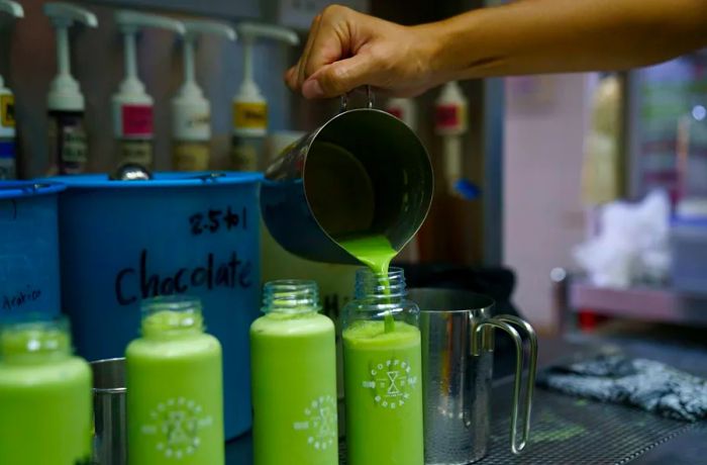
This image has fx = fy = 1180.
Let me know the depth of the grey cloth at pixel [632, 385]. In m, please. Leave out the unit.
1.184

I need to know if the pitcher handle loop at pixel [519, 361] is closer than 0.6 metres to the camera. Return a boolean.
False

